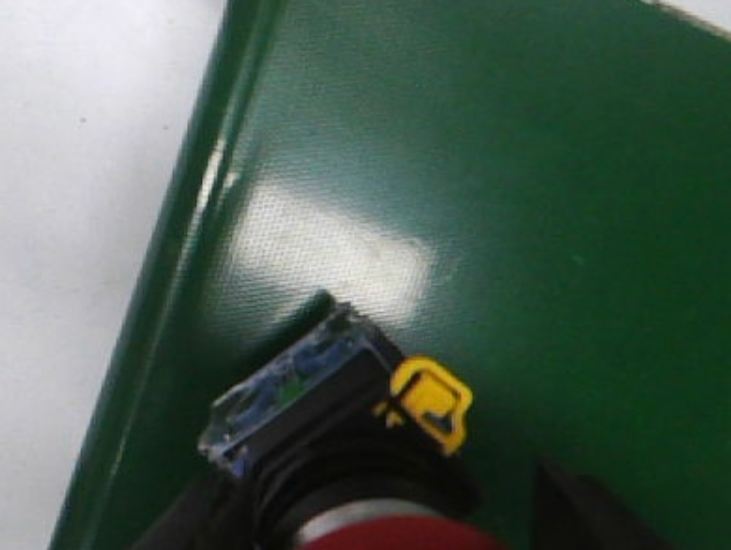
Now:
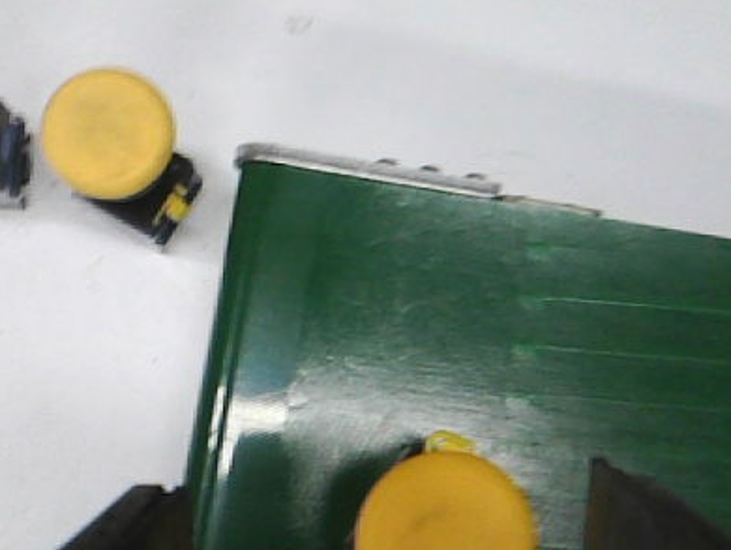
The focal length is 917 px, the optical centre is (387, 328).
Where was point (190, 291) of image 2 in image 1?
[147, 32]
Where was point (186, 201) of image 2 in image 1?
out of view
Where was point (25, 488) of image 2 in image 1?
out of view
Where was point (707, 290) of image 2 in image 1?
out of view
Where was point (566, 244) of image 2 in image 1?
[728, 99]
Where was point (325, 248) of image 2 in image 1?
[392, 26]
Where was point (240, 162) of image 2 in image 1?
out of view
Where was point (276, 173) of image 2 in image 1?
out of view
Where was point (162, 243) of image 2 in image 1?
out of view
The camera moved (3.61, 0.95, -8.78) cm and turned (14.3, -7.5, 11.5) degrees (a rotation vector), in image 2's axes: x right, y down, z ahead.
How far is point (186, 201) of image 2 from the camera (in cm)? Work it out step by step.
Match in image 1: out of view, so can't triangulate
Depth ≈ 31.4 cm
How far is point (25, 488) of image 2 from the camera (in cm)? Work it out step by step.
Match in image 1: out of view, so can't triangulate
Depth ≈ 32.5 cm
